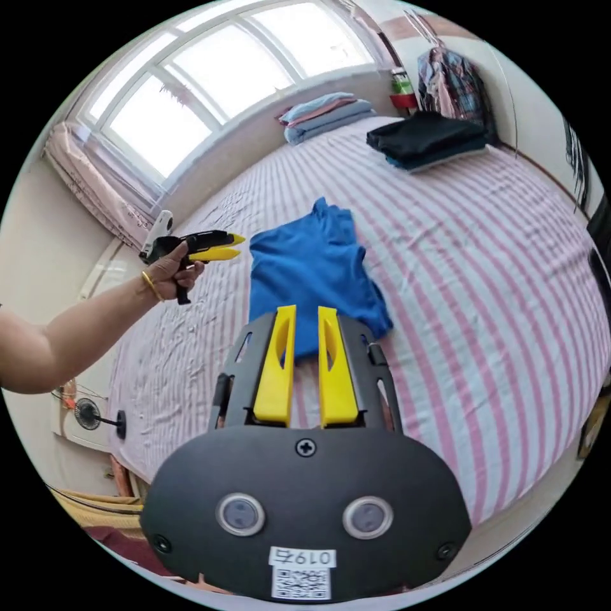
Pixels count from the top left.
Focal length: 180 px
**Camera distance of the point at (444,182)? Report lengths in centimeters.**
32.5 centimeters

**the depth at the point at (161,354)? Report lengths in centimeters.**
66.1 centimeters

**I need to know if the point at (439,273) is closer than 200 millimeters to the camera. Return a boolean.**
false

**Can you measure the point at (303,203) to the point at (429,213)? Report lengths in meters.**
0.422 meters

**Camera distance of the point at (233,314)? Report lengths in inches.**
19.3 inches

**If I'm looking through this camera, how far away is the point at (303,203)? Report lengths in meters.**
0.575 meters

